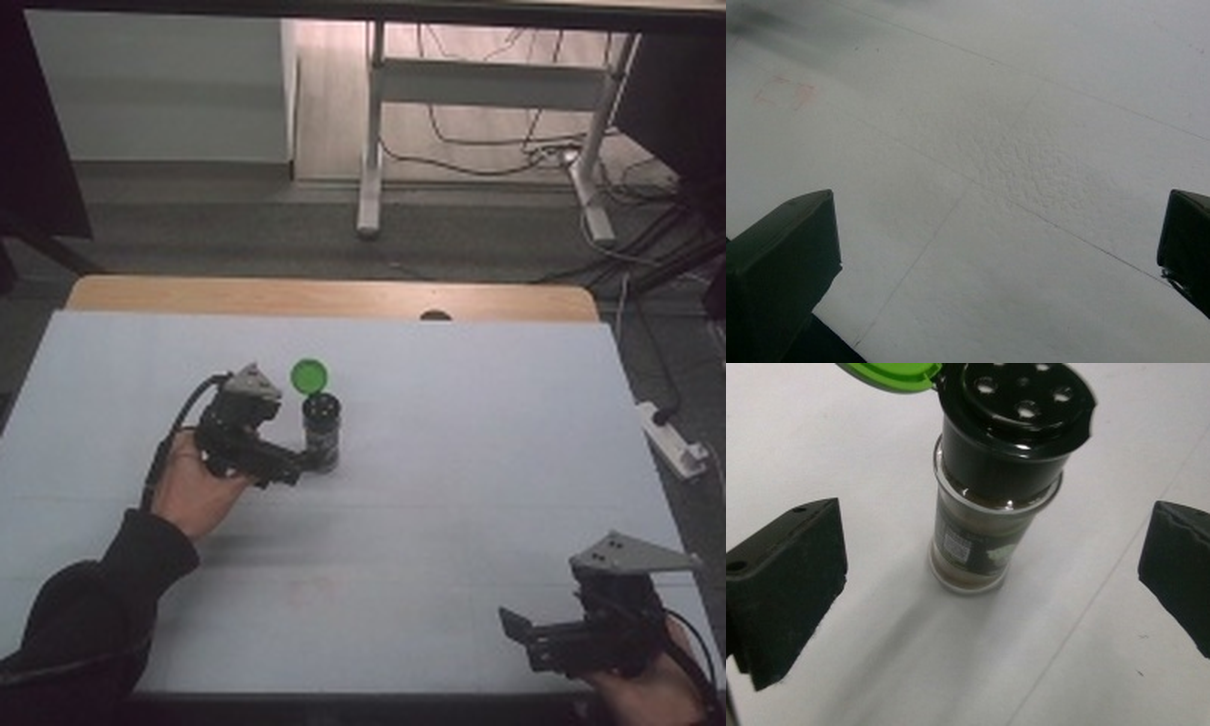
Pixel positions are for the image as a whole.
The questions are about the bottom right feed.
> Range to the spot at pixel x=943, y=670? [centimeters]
It's about 14.6 centimeters away.
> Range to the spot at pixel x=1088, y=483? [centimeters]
It's about 20.9 centimeters away.
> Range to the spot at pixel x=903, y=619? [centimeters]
It's about 15.4 centimeters away.
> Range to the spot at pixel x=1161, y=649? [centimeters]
It's about 16.3 centimeters away.
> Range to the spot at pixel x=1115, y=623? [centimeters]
It's about 16.6 centimeters away.
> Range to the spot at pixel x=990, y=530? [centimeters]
It's about 11.0 centimeters away.
